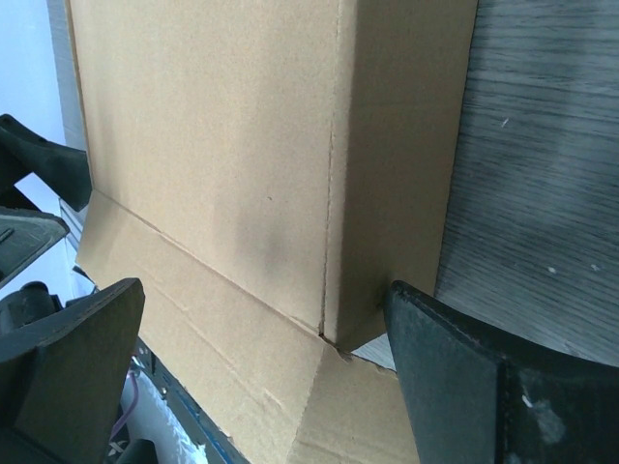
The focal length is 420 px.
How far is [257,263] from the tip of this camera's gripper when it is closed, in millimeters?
14

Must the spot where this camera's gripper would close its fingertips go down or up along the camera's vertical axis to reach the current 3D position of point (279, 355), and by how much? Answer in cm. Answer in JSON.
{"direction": "down", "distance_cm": 2.5}

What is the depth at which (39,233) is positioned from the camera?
25.1 centimetres

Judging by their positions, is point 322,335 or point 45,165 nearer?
point 322,335

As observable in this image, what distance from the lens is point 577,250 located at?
137mm

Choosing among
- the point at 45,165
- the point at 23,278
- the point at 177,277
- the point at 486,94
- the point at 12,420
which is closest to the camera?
the point at 12,420

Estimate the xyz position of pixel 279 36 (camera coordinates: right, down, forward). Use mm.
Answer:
(-9, -59, 127)

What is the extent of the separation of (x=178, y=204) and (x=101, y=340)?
10.5cm

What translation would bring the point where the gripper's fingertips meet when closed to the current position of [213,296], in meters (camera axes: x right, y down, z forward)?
(-0.026, 0.009, 0.036)

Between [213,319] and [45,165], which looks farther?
[45,165]

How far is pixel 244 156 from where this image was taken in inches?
6.02

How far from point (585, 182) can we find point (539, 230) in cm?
2.0

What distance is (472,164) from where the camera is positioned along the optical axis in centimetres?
15.5

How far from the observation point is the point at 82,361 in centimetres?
9.6

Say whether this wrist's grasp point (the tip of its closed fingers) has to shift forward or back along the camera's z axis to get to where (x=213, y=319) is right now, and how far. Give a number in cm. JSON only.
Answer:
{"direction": "forward", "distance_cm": 3.3}

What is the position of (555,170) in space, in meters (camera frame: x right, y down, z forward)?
(0.076, -0.019, 0.137)

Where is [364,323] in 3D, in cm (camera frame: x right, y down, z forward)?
(1.8, 3.1, 14.5)

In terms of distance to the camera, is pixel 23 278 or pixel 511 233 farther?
pixel 23 278

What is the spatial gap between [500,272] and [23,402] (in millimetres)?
148

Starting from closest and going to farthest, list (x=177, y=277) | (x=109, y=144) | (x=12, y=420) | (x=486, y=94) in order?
1. (x=12, y=420)
2. (x=486, y=94)
3. (x=177, y=277)
4. (x=109, y=144)

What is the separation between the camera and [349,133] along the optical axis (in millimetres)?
118

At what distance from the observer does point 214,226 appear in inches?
7.06

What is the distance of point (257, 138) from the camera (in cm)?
14.5

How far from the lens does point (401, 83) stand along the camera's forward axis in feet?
0.417

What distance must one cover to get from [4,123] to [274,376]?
13.15 inches

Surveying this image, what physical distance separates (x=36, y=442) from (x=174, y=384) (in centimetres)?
40.4

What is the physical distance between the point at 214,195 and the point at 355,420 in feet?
0.334
